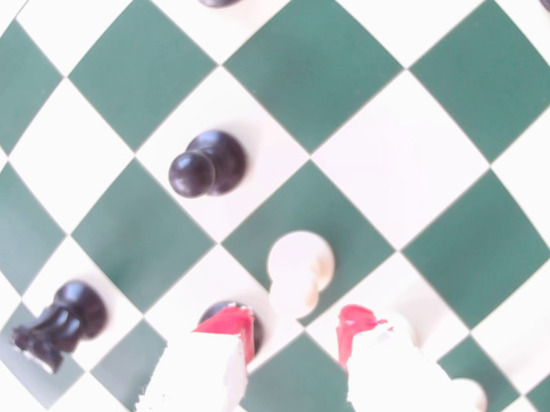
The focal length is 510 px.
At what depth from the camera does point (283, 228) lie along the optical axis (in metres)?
0.15

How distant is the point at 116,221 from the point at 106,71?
48 mm

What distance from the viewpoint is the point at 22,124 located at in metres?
0.15

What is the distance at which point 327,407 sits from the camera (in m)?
0.16

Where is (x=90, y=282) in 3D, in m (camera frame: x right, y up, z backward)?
(-0.062, -0.025, -0.158)

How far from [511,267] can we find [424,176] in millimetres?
41

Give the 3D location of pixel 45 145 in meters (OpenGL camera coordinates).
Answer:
(-0.077, 0.021, -0.151)

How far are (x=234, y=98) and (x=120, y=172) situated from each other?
0.139ft

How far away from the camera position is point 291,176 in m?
0.14

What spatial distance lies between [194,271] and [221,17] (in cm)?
7.7

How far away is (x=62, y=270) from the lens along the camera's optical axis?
15.9 centimetres

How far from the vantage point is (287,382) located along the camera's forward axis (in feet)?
0.51

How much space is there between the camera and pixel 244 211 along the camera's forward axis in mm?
147

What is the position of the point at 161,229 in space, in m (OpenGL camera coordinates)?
(-0.035, -0.007, -0.151)

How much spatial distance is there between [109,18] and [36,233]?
77 mm

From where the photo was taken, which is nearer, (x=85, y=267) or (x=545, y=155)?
(x=545, y=155)

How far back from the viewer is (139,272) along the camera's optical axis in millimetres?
155

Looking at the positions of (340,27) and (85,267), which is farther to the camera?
(85,267)

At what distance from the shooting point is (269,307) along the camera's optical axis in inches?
5.97

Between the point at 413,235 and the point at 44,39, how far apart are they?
0.14 meters
